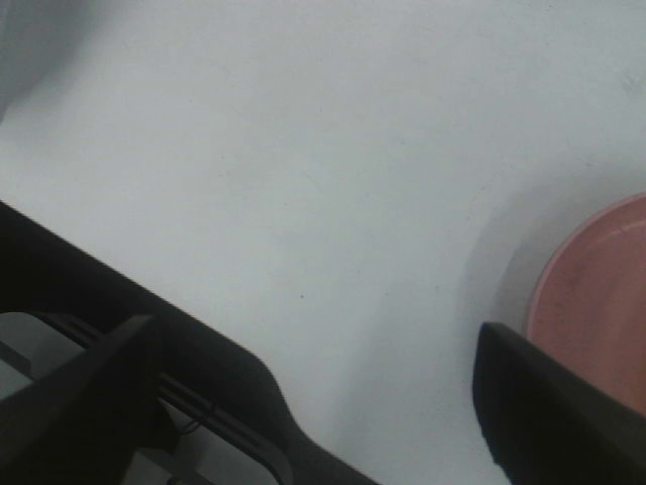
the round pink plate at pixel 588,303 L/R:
Right
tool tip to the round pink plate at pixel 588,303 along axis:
15 cm
